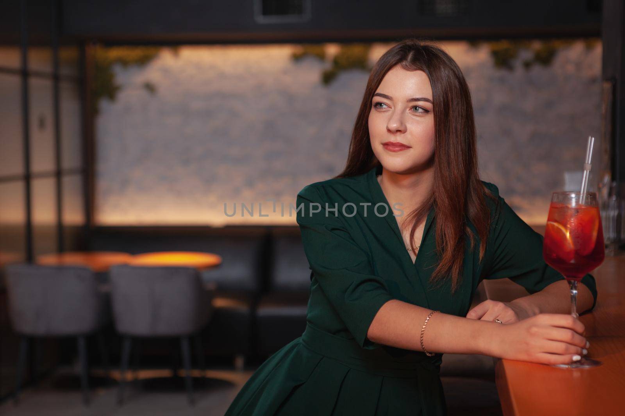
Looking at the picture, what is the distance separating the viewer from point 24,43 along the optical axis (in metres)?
4.33

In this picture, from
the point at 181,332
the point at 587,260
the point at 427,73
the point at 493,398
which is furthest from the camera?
the point at 181,332

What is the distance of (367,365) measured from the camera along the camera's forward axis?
4.64 feet

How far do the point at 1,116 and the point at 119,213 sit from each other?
161 centimetres

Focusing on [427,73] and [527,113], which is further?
[527,113]

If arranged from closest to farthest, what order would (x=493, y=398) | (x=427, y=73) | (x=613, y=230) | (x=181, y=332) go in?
(x=427, y=73) < (x=493, y=398) < (x=613, y=230) < (x=181, y=332)

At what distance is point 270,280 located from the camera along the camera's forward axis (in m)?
5.23

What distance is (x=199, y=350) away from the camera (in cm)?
452

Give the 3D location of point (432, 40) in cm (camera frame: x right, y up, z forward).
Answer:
(30, 41, 165)

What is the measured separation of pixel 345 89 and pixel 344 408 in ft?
13.6

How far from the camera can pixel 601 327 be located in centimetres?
127

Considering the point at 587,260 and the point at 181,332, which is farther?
the point at 181,332

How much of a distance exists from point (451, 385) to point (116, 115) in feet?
13.8

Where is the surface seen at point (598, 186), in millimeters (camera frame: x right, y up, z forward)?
(1077, 81, 2521)

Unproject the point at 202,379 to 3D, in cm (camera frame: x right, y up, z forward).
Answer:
(-73, -115, 448)

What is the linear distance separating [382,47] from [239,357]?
2556 mm

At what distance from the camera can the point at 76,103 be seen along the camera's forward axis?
5223 millimetres

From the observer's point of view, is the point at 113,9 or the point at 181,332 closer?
the point at 181,332

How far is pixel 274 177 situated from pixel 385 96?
13.3ft

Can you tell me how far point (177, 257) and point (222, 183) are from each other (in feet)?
3.34

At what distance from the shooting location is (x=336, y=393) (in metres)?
1.40

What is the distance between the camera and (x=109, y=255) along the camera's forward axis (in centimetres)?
480

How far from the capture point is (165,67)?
17.7 ft
